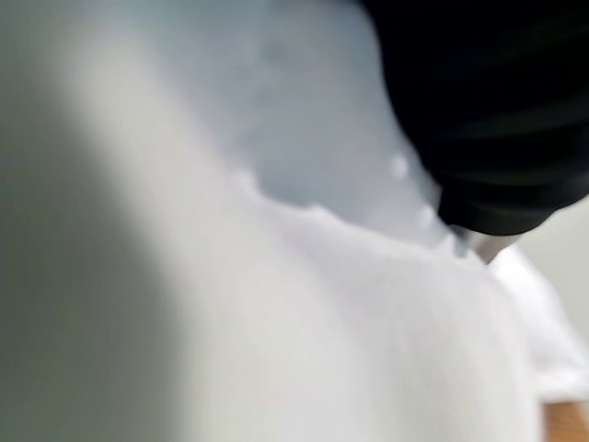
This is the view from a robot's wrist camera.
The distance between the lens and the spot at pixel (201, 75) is 11 centimeters.
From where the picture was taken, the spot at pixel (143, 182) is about 11 centimeters away.
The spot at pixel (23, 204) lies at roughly 10 centimeters from the camera.
